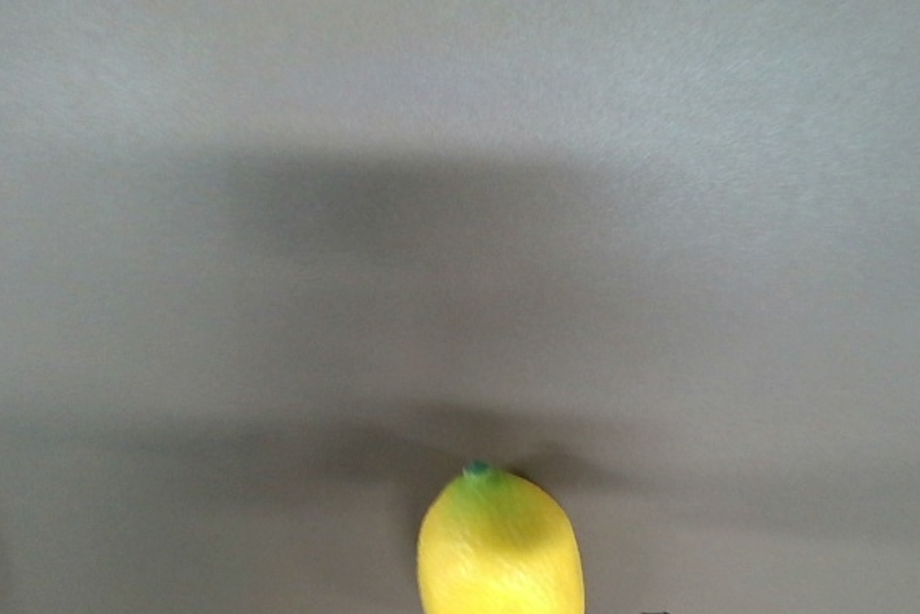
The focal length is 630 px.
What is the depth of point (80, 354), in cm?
26.1
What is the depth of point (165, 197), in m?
0.235
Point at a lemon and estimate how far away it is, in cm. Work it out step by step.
Position in the image: (503, 572)
Edge pixels: (417, 574), (583, 574)
Size in the image = 583 − 417 = 166 px
Real size ≈ 6.1 cm
Depth = focal length × real size ÷ size in the image = 630 × 6.1 ÷ 166 = 23.2 cm
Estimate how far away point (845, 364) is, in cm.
23.0
